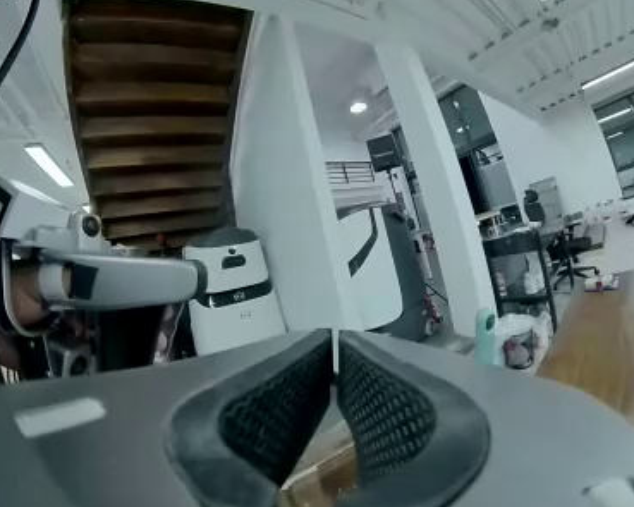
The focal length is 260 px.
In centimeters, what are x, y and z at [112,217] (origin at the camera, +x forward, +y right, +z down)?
(206.7, -188.3, -25.2)

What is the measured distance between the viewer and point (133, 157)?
1772 millimetres

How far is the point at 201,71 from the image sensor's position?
1.48m

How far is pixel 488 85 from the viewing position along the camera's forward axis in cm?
239.8

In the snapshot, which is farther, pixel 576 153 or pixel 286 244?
pixel 576 153

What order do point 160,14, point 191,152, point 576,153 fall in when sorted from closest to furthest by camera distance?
point 160,14
point 191,152
point 576,153

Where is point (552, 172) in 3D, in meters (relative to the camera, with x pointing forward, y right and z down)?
(3.984, 4.888, -1.457)

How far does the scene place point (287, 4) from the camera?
1135mm

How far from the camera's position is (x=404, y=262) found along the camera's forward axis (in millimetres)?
1744

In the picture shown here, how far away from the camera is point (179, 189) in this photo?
7.628 feet

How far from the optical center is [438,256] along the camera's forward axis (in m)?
1.64

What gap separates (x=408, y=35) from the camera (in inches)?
58.91

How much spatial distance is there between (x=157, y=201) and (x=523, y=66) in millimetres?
4787

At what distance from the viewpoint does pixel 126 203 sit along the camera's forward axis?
2.12 m

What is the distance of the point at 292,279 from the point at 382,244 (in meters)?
0.62

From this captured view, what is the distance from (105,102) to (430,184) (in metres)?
2.35

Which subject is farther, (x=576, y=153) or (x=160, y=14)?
(x=576, y=153)

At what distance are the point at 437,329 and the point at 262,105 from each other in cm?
206.2

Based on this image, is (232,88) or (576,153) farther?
(576,153)

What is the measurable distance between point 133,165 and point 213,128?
0.73m

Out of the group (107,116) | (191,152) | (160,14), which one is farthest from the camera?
(191,152)

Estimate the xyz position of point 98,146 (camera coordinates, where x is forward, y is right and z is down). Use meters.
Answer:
(1.630, -1.763, -0.753)

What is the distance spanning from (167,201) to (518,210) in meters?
6.55
